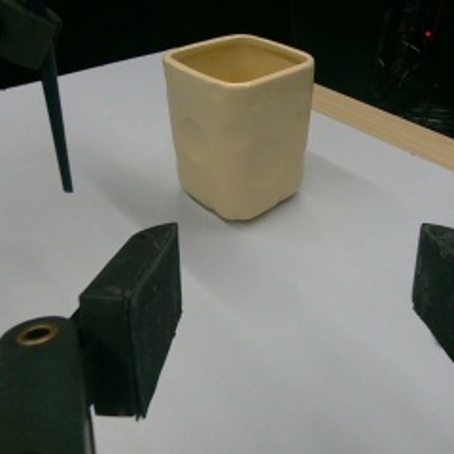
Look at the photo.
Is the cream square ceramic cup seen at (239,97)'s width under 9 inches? yes
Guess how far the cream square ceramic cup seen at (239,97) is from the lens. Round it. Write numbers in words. nine inches
